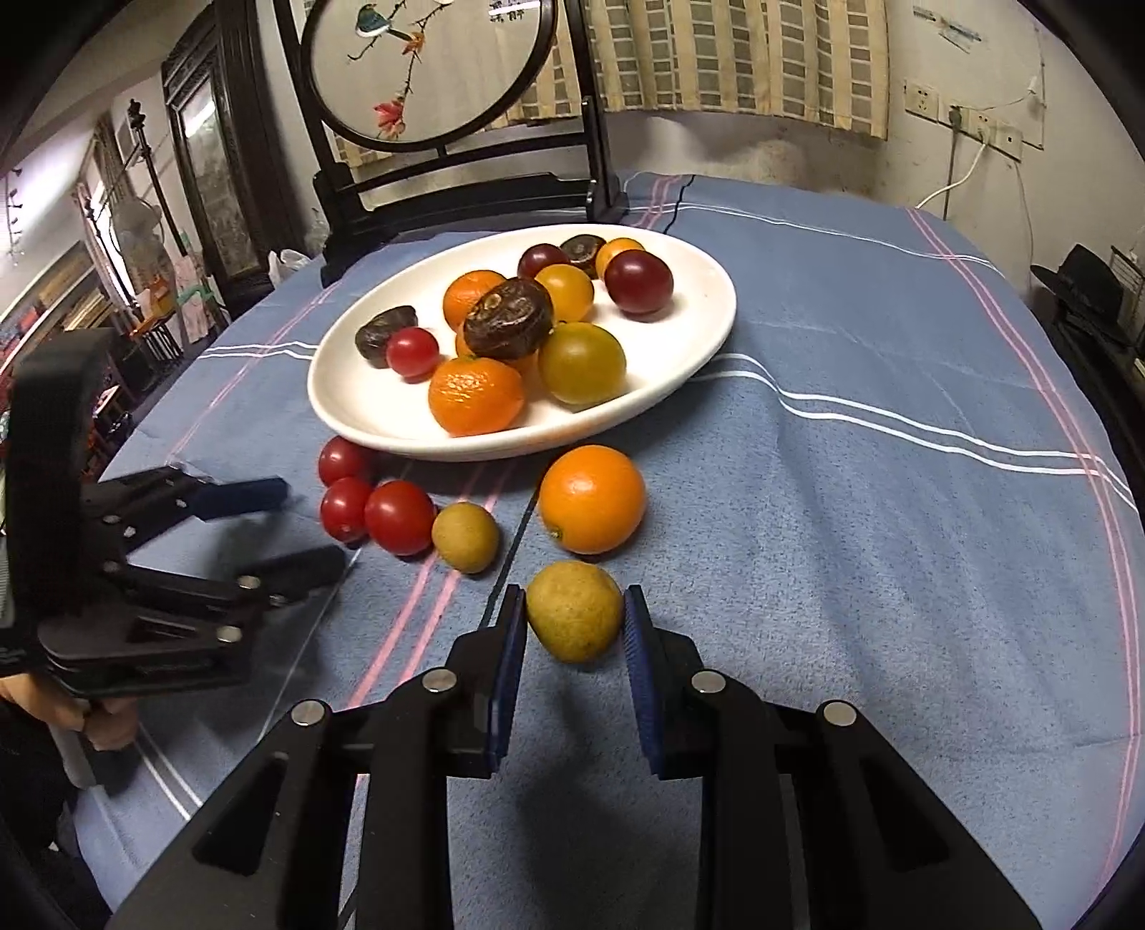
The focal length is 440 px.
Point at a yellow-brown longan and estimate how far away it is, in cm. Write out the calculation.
Pixel: (466, 537)
Opposite edges: (440, 510), (493, 564)
Apparent size = sqrt((493 - 440)**2 + (564 - 510)**2) = 76 px
Physical size ~ 2.9 cm
Distance = focal length * physical size / apparent size = 440 * 2.9 / 76 = 16.8 cm
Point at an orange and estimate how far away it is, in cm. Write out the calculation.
Pixel: (591, 499)
Opposite edges: (560, 456), (625, 543)
Apparent size = sqrt((625 - 560)**2 + (543 - 456)**2) = 109 px
Physical size ~ 3.8 cm
Distance = focal length * physical size / apparent size = 440 * 3.8 / 109 = 15.3 cm
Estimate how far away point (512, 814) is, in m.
0.107
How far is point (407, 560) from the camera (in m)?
0.175
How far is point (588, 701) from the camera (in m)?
0.129
